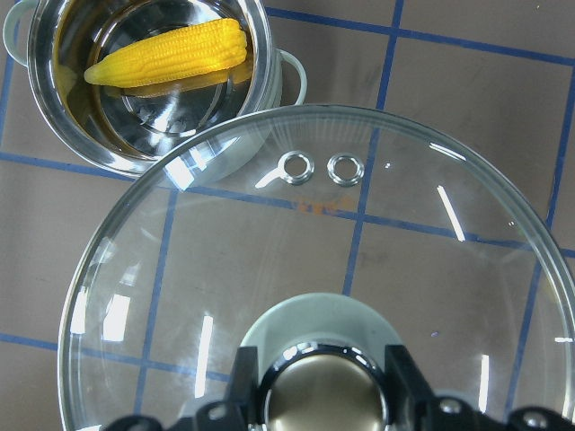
right or left: where does the corn located at (208, 47) have to go to get to the lid located at (384, 215)? right
Moving the lid located at (384, 215) toward the corn located at (208, 47): up or down, as seen in the picture? up
